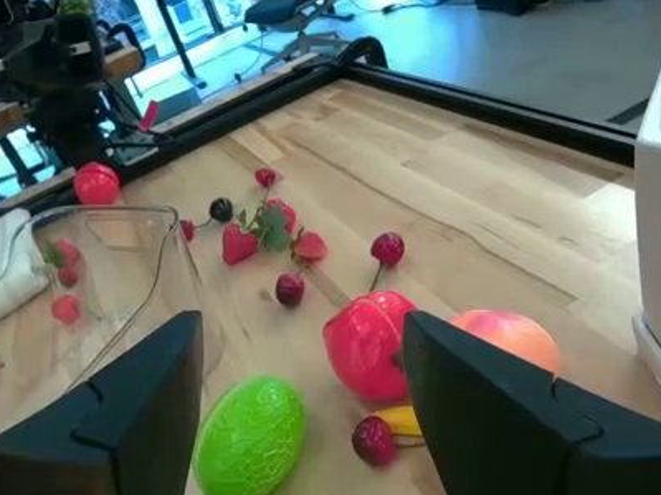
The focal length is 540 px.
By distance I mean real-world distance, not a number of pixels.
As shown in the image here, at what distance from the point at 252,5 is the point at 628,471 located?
4206 mm

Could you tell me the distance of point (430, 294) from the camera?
0.37 meters

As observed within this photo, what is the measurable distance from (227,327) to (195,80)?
4108 millimetres

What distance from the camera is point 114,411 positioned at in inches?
2.47

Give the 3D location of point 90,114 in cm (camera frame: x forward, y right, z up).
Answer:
(64.0, -30.1, 16.7)

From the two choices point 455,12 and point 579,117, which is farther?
point 455,12

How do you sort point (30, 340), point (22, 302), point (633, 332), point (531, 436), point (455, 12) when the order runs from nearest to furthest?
1. point (531, 436)
2. point (633, 332)
3. point (30, 340)
4. point (22, 302)
5. point (455, 12)

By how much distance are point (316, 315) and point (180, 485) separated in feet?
0.99

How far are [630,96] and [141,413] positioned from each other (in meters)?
2.60

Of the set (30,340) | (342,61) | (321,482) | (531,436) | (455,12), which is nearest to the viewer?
(531,436)

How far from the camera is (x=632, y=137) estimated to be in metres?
0.43

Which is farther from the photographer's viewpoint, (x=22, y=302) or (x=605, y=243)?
(x=22, y=302)

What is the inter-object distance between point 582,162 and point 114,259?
0.44 m

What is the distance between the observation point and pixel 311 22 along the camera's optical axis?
4205 millimetres

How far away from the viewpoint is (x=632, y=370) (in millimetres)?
291

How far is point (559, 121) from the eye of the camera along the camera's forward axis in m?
0.48

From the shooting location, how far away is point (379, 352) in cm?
28.8

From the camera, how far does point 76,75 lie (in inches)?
18.98

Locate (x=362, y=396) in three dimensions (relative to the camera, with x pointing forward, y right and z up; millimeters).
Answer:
(318, 18, -86)

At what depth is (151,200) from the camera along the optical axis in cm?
62.9

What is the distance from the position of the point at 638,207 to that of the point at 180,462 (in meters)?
0.21

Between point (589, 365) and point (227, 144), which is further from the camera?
point (227, 144)

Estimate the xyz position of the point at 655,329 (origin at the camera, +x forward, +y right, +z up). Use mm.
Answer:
(268, 149, -38)
